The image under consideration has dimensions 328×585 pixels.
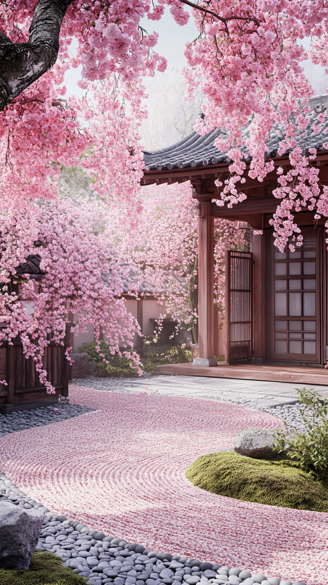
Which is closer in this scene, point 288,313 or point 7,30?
point 7,30

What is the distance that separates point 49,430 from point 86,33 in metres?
3.88

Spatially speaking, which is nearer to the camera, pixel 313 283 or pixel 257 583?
pixel 257 583

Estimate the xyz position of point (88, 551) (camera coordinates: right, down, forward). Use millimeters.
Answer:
(-378, 1303, 2787)

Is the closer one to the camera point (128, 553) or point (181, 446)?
point (128, 553)

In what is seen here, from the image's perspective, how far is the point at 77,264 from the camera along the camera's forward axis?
6613 millimetres

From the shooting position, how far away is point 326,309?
1020cm

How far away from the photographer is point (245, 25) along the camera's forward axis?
391 cm

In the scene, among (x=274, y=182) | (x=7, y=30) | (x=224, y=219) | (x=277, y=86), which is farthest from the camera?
(x=224, y=219)

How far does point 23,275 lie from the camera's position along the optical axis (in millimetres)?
6023

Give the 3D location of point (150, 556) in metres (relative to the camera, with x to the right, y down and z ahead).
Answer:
(-0.07, 1.29, 2.71)

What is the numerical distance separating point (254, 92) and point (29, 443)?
3.62 meters

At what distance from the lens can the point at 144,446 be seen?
5051mm

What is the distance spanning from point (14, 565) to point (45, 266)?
425 cm

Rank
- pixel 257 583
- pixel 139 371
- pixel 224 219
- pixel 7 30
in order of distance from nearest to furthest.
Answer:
1. pixel 257 583
2. pixel 7 30
3. pixel 139 371
4. pixel 224 219

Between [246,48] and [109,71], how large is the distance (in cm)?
109

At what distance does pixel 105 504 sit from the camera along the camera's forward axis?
348 centimetres

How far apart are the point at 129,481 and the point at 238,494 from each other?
0.79 m

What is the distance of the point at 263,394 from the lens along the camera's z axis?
7.80m

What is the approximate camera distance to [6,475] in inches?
163

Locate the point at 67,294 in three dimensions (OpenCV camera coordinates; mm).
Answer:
(-1138, 26, 6562)

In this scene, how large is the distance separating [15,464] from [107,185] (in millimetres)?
2792

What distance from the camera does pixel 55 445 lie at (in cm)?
508
